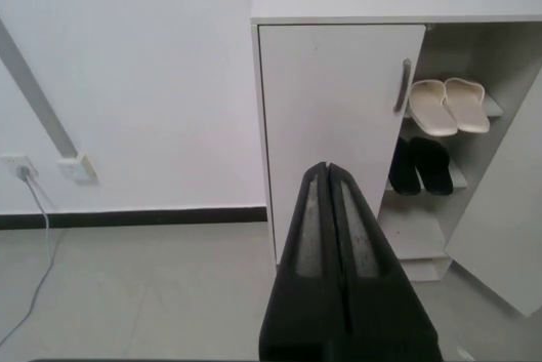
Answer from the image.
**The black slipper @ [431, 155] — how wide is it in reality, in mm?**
91 millimetres

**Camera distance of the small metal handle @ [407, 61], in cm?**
54.1 centimetres

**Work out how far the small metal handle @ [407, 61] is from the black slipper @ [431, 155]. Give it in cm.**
44.2 centimetres

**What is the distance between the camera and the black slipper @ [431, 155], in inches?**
36.4 inches

